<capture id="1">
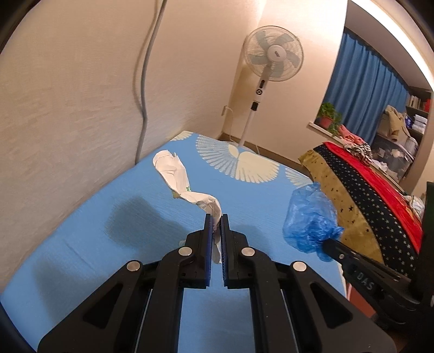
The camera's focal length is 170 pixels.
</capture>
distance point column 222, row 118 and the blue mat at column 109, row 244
about 127.5 centimeters
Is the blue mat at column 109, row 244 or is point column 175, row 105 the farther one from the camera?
point column 175, row 105
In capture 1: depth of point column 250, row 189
about 37.9 centimeters
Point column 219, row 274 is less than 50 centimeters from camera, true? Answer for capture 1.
yep
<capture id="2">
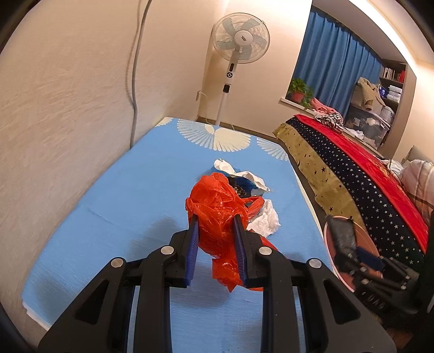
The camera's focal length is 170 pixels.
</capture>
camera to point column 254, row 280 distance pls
about 6.3 centimeters
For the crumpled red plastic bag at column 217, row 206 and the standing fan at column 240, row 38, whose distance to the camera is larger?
the standing fan
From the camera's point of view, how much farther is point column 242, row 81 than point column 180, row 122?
about 75.7 centimeters
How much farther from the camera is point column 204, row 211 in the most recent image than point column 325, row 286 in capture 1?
6.8 centimeters
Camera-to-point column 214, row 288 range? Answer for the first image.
about 16.9 centimeters
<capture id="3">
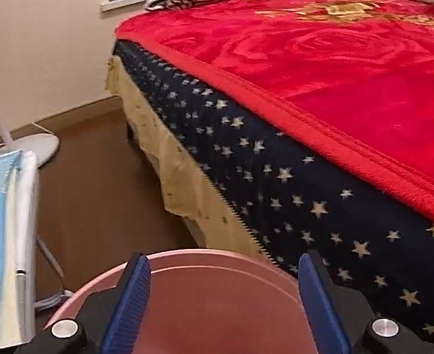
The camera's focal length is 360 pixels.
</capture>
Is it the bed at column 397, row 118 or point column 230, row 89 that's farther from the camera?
point column 230, row 89
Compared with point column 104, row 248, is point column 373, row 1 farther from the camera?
nope
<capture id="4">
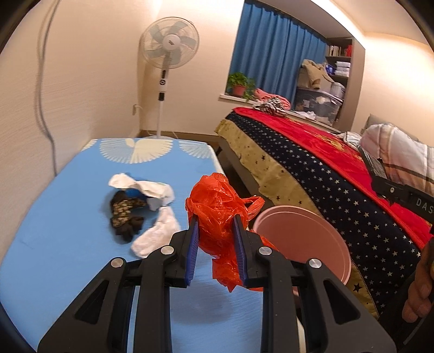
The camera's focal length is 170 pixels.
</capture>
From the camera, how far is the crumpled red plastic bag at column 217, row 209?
about 11.6 centimeters
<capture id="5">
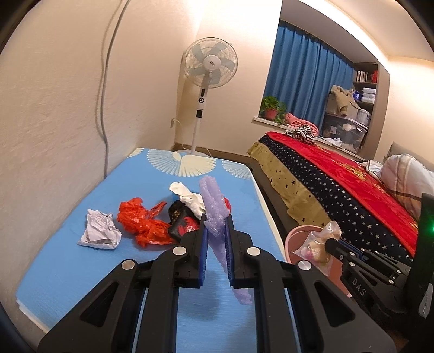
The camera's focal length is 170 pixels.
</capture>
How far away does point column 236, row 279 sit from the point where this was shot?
about 6.4 centimeters
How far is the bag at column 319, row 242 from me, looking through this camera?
about 17.1 centimeters
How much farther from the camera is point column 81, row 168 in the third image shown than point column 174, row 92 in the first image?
85.8 centimeters
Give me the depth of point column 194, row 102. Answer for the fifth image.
about 147.7 centimeters
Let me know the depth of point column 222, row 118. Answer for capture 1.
about 129.8 centimeters
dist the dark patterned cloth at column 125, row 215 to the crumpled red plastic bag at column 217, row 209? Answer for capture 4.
about 18.3 centimeters
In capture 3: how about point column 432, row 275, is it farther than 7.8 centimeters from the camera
yep
